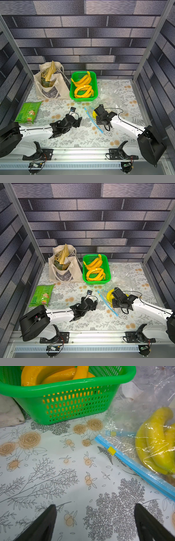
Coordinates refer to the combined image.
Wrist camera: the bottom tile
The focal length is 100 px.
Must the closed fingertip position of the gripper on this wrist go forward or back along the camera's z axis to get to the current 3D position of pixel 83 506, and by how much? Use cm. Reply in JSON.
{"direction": "forward", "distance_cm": 6.4}

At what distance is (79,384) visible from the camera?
0.149m

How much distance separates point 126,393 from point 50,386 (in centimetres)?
25.3

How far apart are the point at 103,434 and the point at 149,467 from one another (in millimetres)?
115

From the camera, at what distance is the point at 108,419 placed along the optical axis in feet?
0.842

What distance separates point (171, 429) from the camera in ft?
0.569

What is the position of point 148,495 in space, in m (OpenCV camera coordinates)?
(0.110, 0.071, 0.172)

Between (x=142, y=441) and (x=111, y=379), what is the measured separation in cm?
11.8

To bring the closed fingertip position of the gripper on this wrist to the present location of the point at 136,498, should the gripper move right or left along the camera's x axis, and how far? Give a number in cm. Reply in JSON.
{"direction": "right", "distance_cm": 8.1}

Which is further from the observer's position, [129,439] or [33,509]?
[129,439]

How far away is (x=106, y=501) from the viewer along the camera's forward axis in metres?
0.165

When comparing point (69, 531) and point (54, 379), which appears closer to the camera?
point (69, 531)

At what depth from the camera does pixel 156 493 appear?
17.5 centimetres

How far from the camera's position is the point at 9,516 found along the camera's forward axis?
15.0cm

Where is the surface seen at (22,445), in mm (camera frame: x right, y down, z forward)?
(-129, -15, 204)

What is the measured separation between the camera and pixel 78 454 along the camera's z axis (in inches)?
7.98

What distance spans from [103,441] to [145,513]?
5.56 inches

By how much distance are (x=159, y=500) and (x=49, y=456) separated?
21.6cm

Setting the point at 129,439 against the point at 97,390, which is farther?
the point at 129,439

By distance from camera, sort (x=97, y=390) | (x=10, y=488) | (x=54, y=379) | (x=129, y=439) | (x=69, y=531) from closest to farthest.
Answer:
(x=69, y=531) → (x=10, y=488) → (x=97, y=390) → (x=129, y=439) → (x=54, y=379)

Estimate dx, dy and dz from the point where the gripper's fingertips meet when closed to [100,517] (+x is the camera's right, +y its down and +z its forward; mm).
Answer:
(14, 43, 58)

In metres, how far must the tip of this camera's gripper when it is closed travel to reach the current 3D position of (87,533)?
0.076

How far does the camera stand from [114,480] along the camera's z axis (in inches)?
7.17

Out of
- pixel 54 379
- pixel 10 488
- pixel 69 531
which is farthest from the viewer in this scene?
pixel 54 379

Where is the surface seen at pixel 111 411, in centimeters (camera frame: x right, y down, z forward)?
(6.8, -10.9, 27.1)

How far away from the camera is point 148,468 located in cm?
17.2

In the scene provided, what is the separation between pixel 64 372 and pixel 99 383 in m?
0.173
